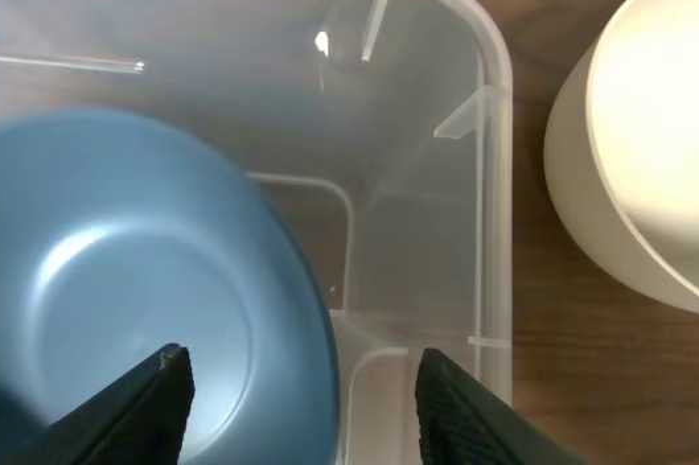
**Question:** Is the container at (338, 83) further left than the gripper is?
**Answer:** No

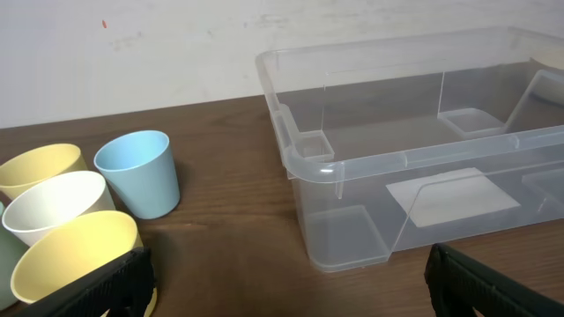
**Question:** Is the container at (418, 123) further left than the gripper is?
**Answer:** No

